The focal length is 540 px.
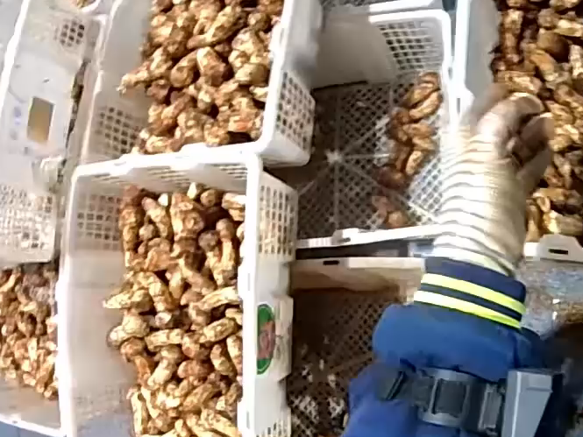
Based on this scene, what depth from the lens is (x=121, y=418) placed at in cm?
82.5

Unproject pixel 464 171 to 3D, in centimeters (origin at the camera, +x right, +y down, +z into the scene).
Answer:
(11.3, -3.3, 34.4)

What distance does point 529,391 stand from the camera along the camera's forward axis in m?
0.287

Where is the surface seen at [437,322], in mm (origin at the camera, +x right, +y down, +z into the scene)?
(90, 64, 318)

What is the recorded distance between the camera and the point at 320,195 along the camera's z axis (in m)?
0.968

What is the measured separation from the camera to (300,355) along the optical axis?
93.6cm

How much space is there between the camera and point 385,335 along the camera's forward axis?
0.341 metres

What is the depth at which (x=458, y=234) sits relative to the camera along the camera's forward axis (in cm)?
33.3

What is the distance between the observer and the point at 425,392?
12.29 inches

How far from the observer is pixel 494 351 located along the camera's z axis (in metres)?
0.303

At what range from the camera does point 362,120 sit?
0.953 metres

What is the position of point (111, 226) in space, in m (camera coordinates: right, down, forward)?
(-0.297, 0.005, 0.850)
